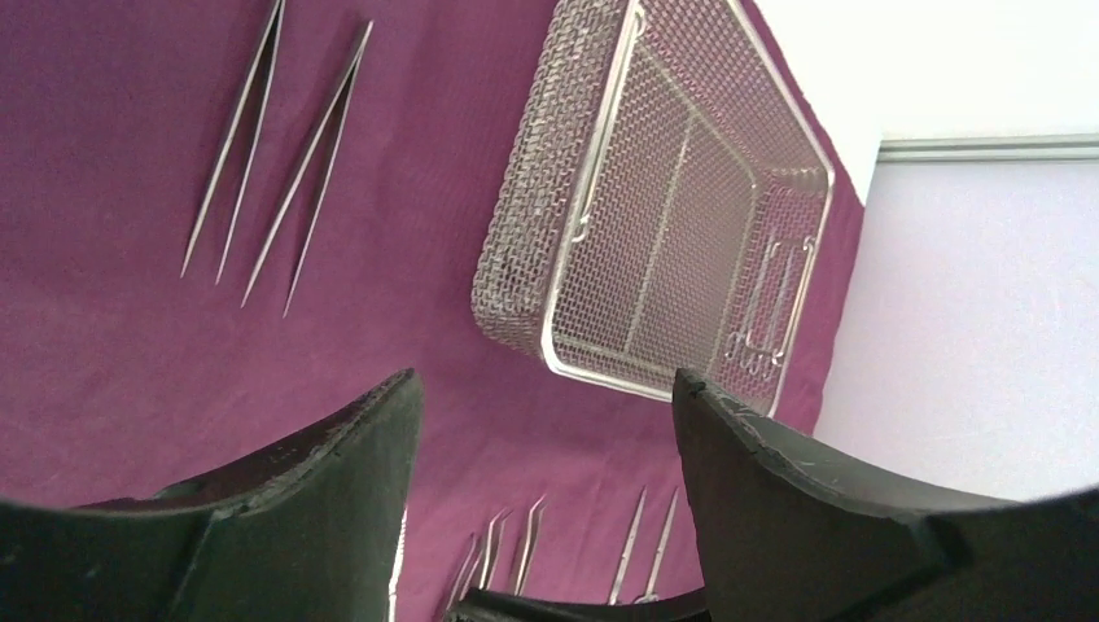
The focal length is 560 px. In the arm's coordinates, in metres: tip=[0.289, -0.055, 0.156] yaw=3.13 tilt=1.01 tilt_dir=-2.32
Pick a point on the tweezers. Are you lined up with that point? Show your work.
Tweezers: pixel (341, 97)
Spot straight below the gripper: (309, 308)
Error right in the image ~ 0.021 m
Error up in the image ~ 0.091 m
Image right, in the arm's axes = (cos(yaw), sin(yaw)) = (cos(3.13), sin(3.13)) = (-1.000, 0.012)
Image up, in the arm's axes = (-sin(yaw), cos(yaw)) = (-0.012, -1.000)
Move = error right * image right + error up * image up = 0.021 * (-1.000, 0.012) + 0.091 * (-0.012, -1.000) = (-0.022, -0.091) m
Goal = tip + move = (0.289, -0.055) + (-0.022, -0.091) = (0.267, -0.146) m
Distance to move = sqrt((-0.022)**2 + (-0.091)**2) = 0.094 m
Lined up (within 0.02 m)? 0.094 >= 0.02, so no
